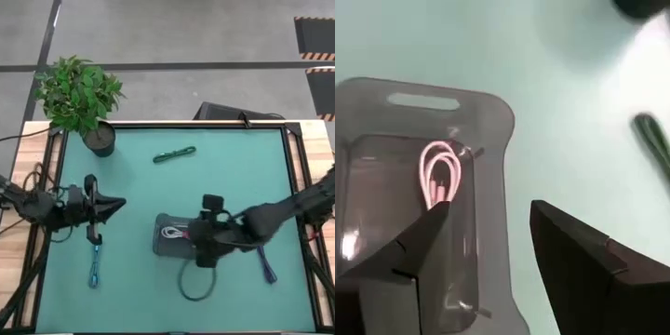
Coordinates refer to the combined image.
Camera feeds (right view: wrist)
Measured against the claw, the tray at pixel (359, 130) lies left.
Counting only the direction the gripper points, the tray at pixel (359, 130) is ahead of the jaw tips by 0.160 m.
